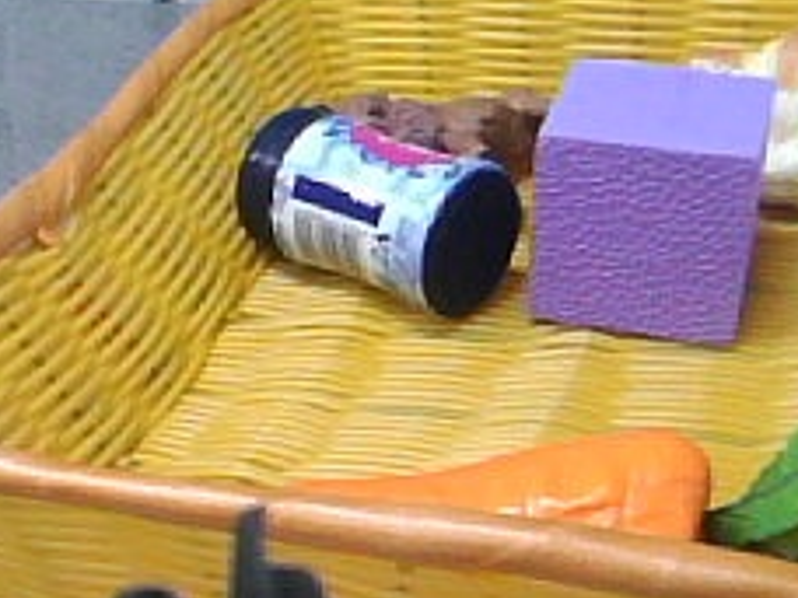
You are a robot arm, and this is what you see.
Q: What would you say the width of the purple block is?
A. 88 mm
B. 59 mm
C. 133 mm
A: B. 59 mm
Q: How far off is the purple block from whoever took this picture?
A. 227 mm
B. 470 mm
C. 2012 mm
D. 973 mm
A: B. 470 mm
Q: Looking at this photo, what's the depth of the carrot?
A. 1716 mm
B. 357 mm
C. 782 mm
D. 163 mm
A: B. 357 mm
